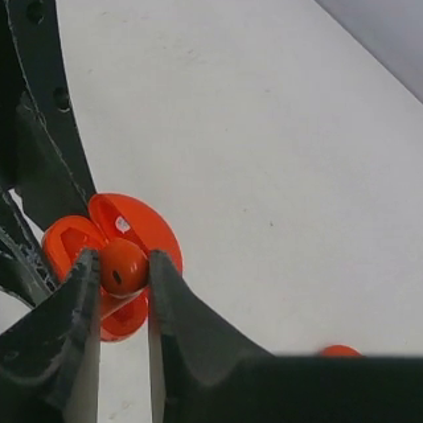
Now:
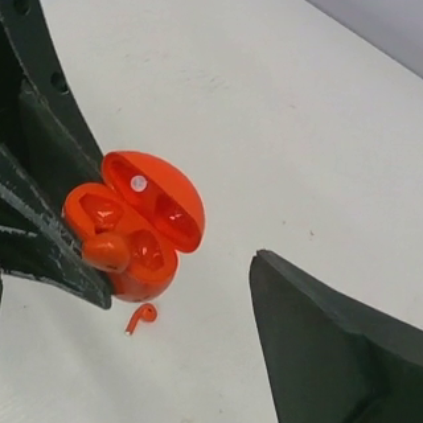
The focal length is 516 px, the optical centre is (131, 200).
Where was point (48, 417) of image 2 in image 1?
out of view
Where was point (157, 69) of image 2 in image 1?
[135, 33]
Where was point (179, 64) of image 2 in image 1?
[157, 30]
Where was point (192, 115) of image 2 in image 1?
[165, 87]
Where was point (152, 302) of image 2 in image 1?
hidden
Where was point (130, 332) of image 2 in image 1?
hidden
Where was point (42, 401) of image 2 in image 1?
out of view
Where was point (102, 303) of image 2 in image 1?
moved
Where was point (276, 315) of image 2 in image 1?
on the gripper
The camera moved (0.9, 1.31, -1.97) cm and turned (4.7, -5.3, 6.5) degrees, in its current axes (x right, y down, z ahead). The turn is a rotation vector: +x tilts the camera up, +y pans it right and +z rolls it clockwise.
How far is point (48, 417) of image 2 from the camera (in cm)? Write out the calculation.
Same point in image 1: out of view, so can't triangulate
Depth by eye: about 38.7 cm
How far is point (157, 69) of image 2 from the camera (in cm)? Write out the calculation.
Same point in image 1: (135, 33)
Lens distortion: small
Without the rotation = (135, 33) rotated by (-4.7, 5.3, -6.5) degrees = (166, 76)
Disparity in x = 166 - 157 = 9 px, too small to triangulate
Depth by eye: about 62.8 cm
